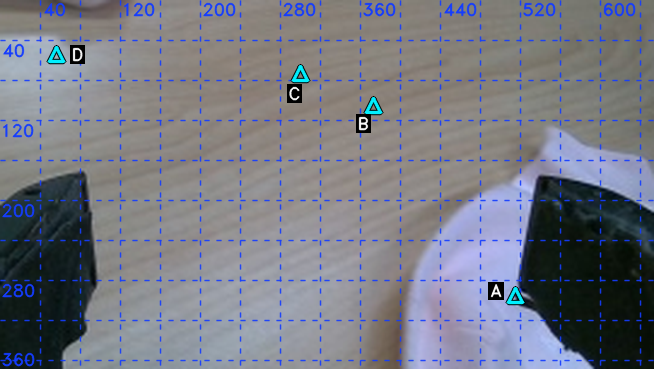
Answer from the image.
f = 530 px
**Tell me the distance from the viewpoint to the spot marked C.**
233 mm

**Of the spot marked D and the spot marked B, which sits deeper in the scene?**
The spot marked B

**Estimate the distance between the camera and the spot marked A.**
179 mm

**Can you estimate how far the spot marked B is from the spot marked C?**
35 mm

